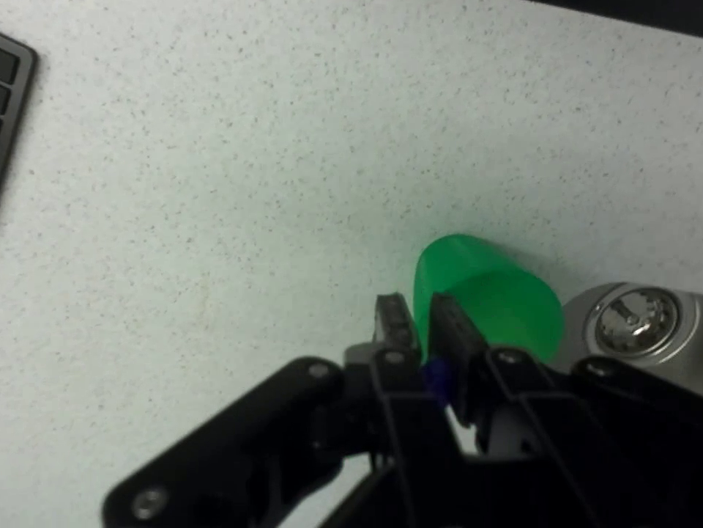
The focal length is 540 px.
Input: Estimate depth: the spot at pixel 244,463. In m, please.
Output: Estimated at 0.092 m.
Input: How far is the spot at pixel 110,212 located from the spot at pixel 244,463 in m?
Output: It's about 0.280 m.
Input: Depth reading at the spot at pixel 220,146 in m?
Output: The camera is 0.317 m from the spot at pixel 220,146.
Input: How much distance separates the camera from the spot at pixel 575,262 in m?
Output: The spot at pixel 575,262 sits about 0.368 m away.
